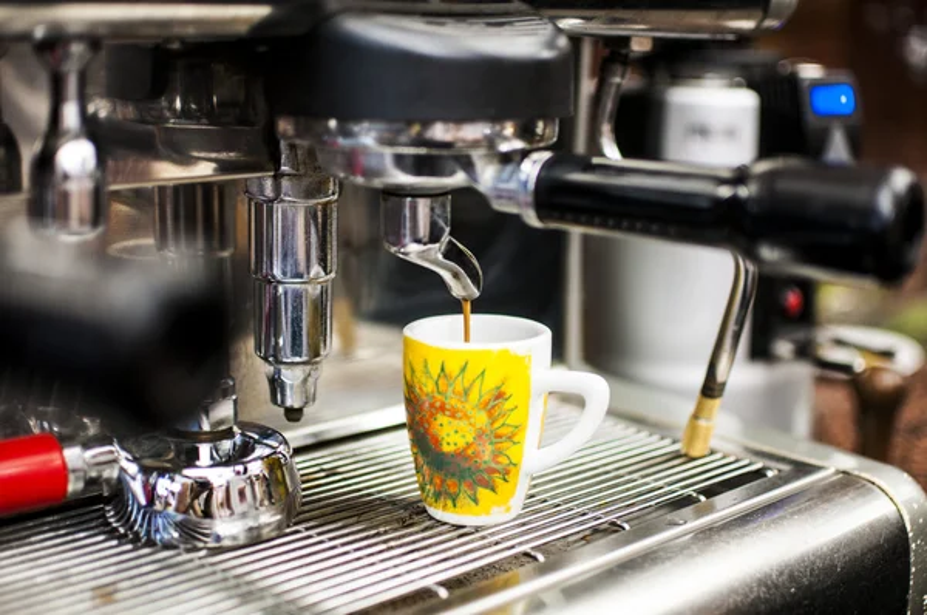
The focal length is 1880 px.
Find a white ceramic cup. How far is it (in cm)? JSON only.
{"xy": [487, 413], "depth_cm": 74.2}
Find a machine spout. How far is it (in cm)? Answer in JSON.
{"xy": [430, 240], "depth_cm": 69.3}
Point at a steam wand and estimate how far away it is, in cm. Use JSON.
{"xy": [737, 288], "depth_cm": 81.5}
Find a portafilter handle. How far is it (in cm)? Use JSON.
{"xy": [733, 210], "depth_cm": 59.9}
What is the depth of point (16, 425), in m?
0.78
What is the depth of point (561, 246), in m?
0.98
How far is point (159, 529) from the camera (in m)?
0.72
